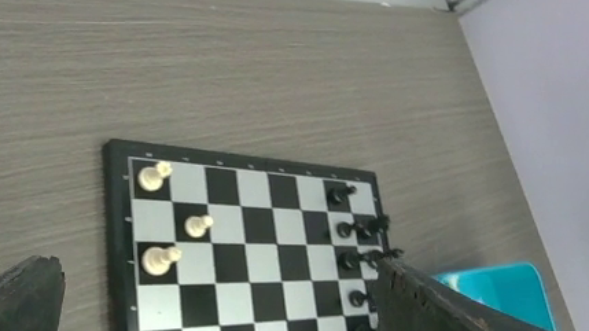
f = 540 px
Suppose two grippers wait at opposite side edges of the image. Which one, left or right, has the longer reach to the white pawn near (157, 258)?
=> right
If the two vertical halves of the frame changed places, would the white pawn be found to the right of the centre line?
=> yes
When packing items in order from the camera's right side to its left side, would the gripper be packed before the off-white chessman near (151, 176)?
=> yes
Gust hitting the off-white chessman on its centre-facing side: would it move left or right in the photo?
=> left
